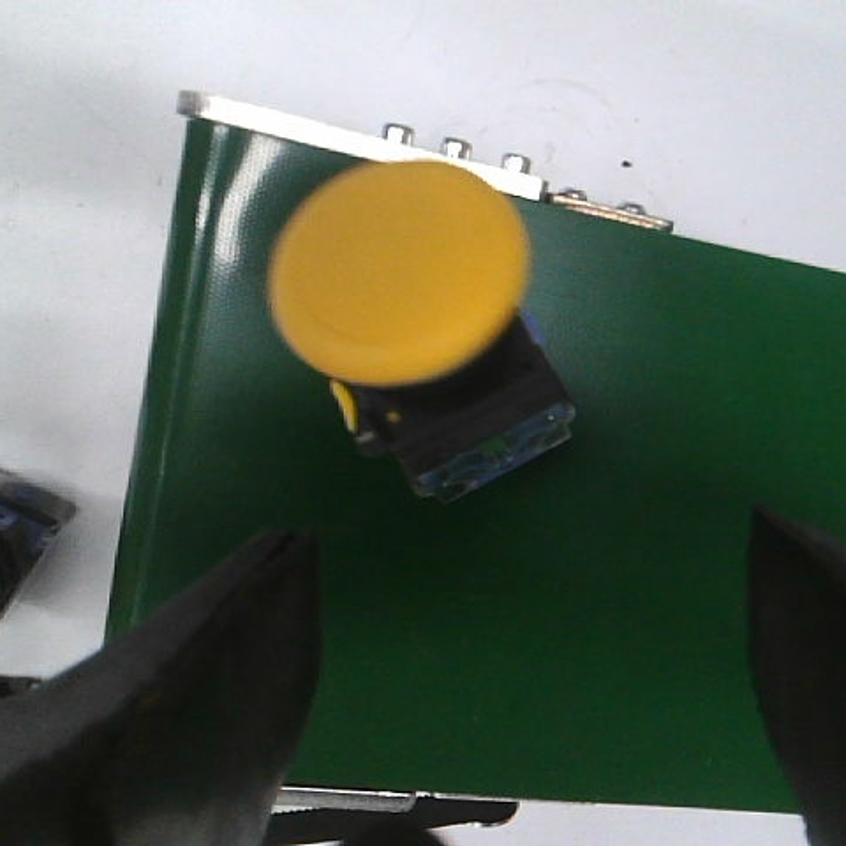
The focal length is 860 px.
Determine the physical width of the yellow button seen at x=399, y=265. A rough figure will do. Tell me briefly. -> It's about 3 cm across.
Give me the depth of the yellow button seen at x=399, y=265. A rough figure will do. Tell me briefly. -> It's 12 cm away.
